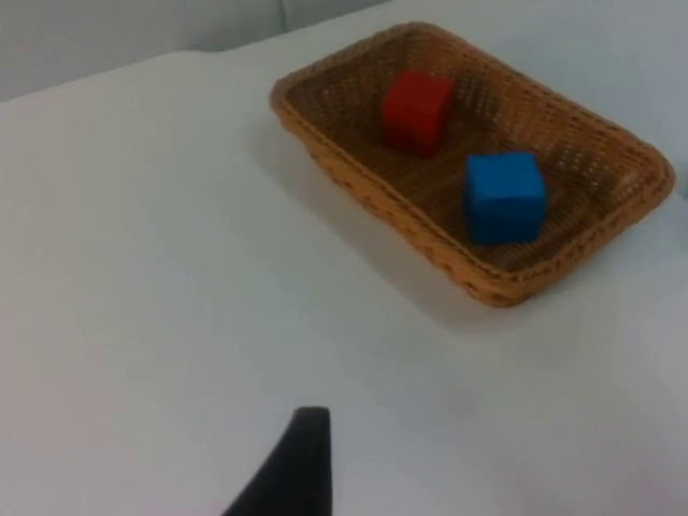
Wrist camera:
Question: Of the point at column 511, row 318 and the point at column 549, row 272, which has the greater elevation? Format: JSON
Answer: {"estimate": "point at column 549, row 272"}

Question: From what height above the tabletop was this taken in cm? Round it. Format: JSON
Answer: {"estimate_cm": 40}

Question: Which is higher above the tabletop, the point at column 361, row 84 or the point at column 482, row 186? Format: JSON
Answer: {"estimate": "point at column 482, row 186"}

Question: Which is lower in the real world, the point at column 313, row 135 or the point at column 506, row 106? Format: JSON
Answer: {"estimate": "point at column 506, row 106"}

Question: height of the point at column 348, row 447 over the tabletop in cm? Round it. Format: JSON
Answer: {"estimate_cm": 0}

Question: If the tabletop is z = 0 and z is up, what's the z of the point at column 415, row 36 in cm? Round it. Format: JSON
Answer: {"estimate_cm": 6}

